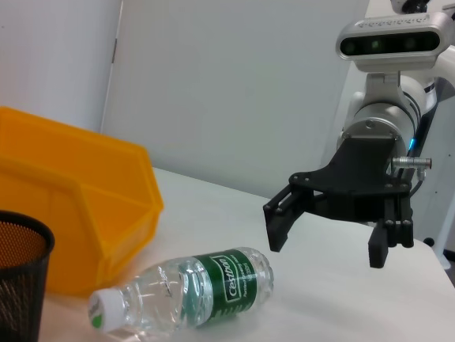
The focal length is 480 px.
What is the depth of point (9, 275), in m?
0.291
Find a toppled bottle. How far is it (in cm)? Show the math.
Location: (184, 291)
Edges: (171, 259), (188, 326)
Apparent size = sqrt((188 - 171)^2 + (326 - 259)^2) = 69 px
True size ≈ 5.9 cm
Depth = focal length * true size / apparent size = 480 * 5.9 / 69 = 41.0 cm
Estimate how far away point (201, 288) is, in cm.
41.5
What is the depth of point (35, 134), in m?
0.550
